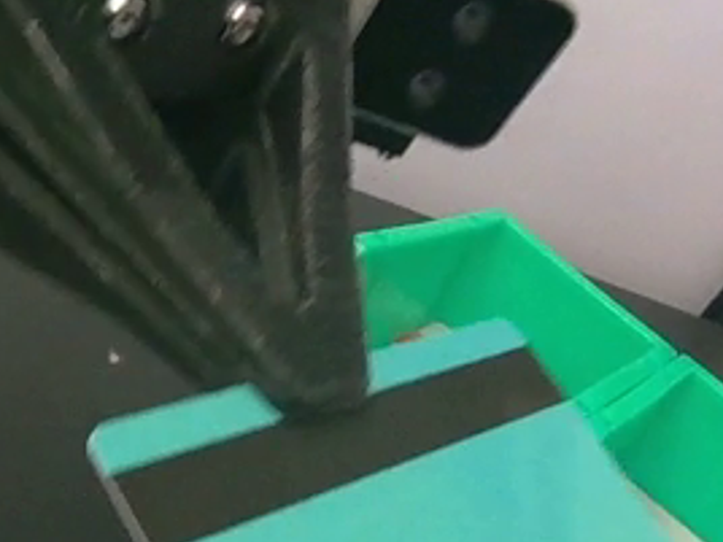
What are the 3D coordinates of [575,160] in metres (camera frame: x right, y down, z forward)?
(0.160, -0.081, 0.804)

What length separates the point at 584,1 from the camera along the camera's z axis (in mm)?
734

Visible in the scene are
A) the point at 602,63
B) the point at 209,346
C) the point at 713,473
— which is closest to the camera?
the point at 209,346

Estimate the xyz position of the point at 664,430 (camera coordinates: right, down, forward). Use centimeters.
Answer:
(14.9, 7.8, 51.2)

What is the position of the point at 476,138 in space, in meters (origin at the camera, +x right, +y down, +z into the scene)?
(0.026, -0.029, 0.242)

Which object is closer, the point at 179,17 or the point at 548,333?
the point at 179,17

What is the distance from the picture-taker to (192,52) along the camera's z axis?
0.567 ft

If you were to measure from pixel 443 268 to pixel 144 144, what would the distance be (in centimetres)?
37.5

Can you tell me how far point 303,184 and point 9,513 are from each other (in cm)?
21.5

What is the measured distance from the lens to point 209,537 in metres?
0.128

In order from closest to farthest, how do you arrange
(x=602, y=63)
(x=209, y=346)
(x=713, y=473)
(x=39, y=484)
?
(x=209, y=346) < (x=39, y=484) < (x=713, y=473) < (x=602, y=63)

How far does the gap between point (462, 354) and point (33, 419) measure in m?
0.246

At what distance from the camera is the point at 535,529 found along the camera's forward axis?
0.155 m

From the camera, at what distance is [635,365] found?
0.467m

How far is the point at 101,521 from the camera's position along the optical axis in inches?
13.72

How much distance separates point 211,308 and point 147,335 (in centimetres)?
1.6

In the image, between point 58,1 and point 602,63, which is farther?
point 602,63

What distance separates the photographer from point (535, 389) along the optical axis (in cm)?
17.7

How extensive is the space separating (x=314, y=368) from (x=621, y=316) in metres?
0.393

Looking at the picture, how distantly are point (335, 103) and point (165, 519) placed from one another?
7.9 centimetres

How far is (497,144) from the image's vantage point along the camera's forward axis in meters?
0.782

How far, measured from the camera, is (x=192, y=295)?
15.0 centimetres
